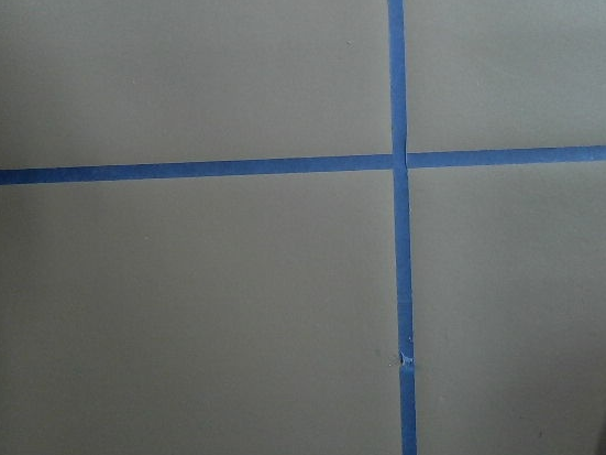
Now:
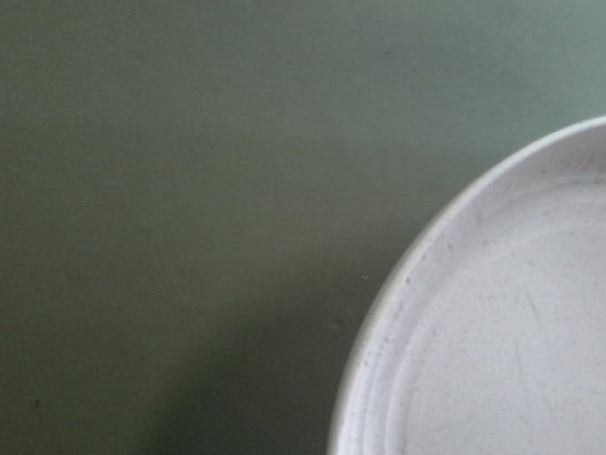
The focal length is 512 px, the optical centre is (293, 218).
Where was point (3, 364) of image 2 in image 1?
[519, 413]
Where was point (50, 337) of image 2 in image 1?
[542, 398]
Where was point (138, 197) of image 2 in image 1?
[587, 317]
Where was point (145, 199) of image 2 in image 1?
[591, 318]
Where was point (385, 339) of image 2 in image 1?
out of view
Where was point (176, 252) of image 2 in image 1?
out of view
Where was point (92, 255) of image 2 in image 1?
[564, 351]
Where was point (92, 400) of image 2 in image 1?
[566, 435]
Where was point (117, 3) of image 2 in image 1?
[572, 213]
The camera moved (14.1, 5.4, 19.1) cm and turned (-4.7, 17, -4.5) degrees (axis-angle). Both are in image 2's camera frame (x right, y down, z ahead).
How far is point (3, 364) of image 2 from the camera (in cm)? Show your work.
Same point in image 1: (519, 413)
Lens distortion: small
Corrected for the turn = (519, 413) rotated by (4.7, -17, 4.5) degrees = (338, 363)
Shift in x = 338 - 3 = 335 px
Pixels from centre = 338 - 293 = 45 px
Depth = (focal length × move right - pixels from centre × move ahead) / shift = (512 × 14.1 - 45 × 19.1) / 335 = (7219.2 - 859.5) / 335 = 6359.7 / 335 = 19.0 cm
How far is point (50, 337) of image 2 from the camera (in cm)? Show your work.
Same point in image 1: (542, 398)
Lens distortion: small
Corrected for the turn = (542, 398) rotated by (4.7, -17, 4.5) degrees = (359, 350)
Shift in x = 359 - 50 = 309 px
Pixels from centre = 359 - 293 = 66 px
Depth = (focal length × move right - pixels from centre × move ahead) / shift = (512 × 14.1 - 66 × 19.1) / 309 = (7219.2 - 1260.6) / 309 = 5958.6 / 309 = 19.3 cm
